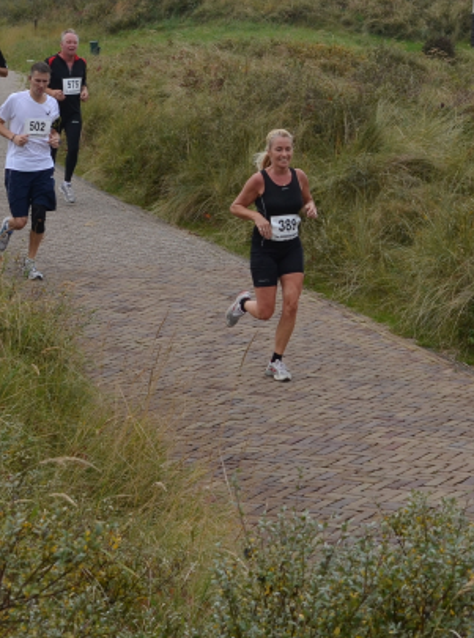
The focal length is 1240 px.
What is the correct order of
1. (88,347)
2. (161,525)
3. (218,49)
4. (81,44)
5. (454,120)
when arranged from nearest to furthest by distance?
(161,525), (88,347), (454,120), (218,49), (81,44)

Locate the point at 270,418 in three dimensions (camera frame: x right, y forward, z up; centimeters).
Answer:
(21, 794, -62)

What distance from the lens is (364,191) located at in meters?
12.8

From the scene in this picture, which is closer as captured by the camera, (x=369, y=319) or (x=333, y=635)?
(x=333, y=635)

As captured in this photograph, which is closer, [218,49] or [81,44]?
[218,49]

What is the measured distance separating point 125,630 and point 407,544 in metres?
1.12

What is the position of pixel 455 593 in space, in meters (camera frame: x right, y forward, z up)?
(0.68, 3.97, -0.85)

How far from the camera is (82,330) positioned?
814cm

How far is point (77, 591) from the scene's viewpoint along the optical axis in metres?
4.07

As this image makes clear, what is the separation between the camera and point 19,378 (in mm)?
6681

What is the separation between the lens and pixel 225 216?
14.3 meters

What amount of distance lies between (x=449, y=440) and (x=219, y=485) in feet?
5.93

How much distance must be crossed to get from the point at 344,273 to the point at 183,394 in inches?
158

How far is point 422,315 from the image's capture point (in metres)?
10.3

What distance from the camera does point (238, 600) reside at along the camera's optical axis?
3.91 meters

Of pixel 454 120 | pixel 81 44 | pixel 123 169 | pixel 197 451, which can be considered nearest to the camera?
pixel 197 451

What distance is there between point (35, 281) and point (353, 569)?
6.84 m

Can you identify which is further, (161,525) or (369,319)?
(369,319)

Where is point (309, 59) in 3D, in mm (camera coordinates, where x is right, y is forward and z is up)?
(1277, 21597, 4560)

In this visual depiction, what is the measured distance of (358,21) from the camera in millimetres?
34193

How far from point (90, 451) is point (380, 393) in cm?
296

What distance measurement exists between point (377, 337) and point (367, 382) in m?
1.34

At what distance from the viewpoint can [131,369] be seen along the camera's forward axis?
848 cm
